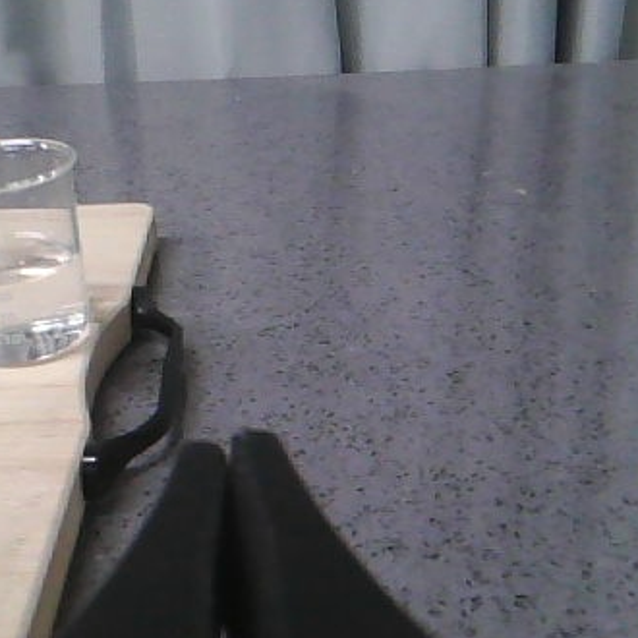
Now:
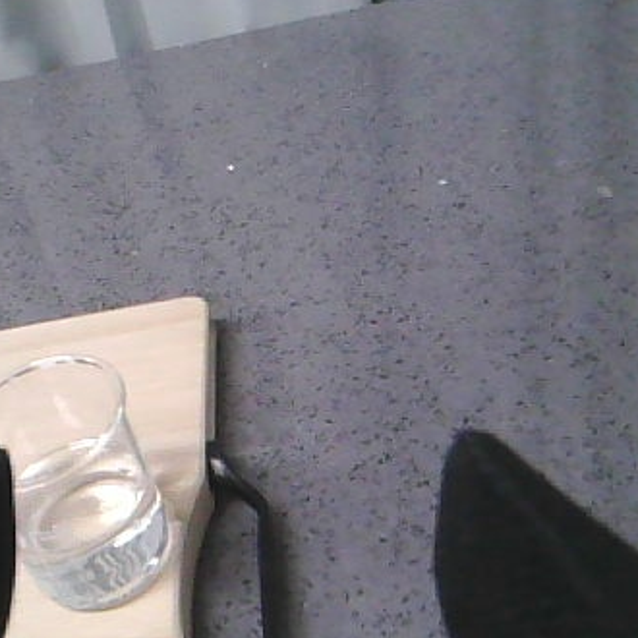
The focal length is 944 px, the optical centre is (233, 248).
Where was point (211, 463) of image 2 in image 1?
[135, 302]
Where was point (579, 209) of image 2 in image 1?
[496, 200]
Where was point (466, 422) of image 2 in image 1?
[371, 310]
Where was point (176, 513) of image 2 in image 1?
[97, 318]
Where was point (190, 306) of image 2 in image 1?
[139, 209]
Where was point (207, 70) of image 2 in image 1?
[185, 96]
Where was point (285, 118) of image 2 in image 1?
[249, 129]
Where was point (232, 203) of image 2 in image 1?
[190, 173]
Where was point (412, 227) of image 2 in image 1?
[349, 198]
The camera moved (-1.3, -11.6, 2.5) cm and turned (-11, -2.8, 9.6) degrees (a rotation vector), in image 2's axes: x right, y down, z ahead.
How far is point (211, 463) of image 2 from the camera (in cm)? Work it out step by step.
Match in image 1: (135, 302)
Lens distortion: small
With the camera's turn undone = (135, 302) rotated by (11, 2.8, -9.6) degrees = (176, 133)
Disparity in y = 133 − 463 = -330 px
Pixels from centre = 133 − 248 = -115 px
Depth = (focal length × move down − pixels from centre × move ahead) / disparity = (944 × (-11.6) − (-115) × 2.5) / (-330) = (-10950.4 − (-287.5)) / (-330) = -10662.9 / (-330) = 32.3 cm
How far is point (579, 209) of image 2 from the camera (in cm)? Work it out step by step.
Match in image 1: (496, 200)
Lens distortion: small
With the camera's turn undone = (496, 200) rotated by (11, 2.8, -9.6) degrees = (528, -37)
Disparity in y = -37 − 209 = -246 px
Pixels from centre = -37 − 248 = -285 px
Depth = (focal length × move down − pixels from centre × move ahead) / disparity = (944 × (-11.6) − (-285) × 2.5) / (-246) = (-10950.4 − (-712.5)) / (-246) = -10237.9 / (-246) = 41.6 cm
